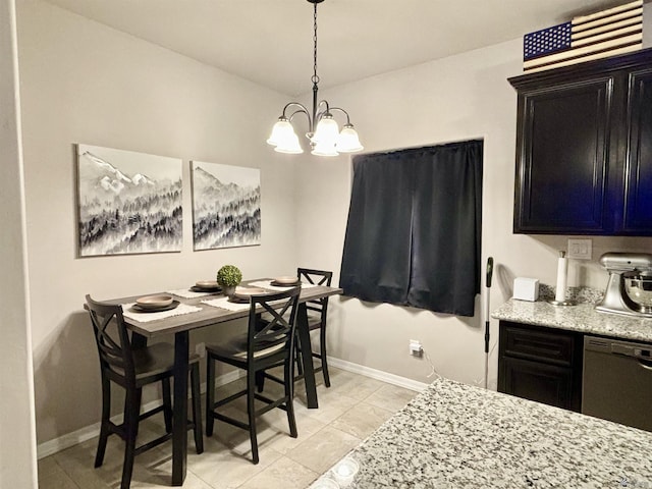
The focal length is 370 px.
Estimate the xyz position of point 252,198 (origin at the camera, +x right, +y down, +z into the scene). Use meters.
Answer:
(-0.73, -0.46, 3.59)

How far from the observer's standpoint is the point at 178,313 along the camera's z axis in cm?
223

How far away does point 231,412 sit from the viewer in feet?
9.35

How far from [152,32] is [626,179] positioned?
3.22 meters

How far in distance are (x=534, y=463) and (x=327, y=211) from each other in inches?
126

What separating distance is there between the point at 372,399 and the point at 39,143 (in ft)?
9.94

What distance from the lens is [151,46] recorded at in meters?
2.79

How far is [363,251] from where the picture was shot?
3.55 metres

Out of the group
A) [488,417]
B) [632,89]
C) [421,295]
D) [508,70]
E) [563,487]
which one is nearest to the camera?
[563,487]

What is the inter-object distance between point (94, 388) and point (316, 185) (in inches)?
103

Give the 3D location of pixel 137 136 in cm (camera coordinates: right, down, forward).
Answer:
(-141, -81, 273)

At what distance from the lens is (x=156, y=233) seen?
2850 mm

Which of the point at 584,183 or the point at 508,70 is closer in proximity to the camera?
the point at 584,183

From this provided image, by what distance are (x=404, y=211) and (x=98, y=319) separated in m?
2.49

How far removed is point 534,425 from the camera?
0.94 m

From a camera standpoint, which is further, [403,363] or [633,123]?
[403,363]

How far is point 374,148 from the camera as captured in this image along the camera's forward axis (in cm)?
344

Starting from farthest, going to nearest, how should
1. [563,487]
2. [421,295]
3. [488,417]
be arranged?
1. [421,295]
2. [488,417]
3. [563,487]

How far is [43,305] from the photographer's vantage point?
2.32 meters

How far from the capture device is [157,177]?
2834 mm

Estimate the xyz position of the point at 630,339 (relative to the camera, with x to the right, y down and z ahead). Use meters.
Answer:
(1.51, 0.47, 1.82)

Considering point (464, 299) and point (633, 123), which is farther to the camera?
point (464, 299)

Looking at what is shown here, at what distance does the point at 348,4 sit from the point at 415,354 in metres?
2.74
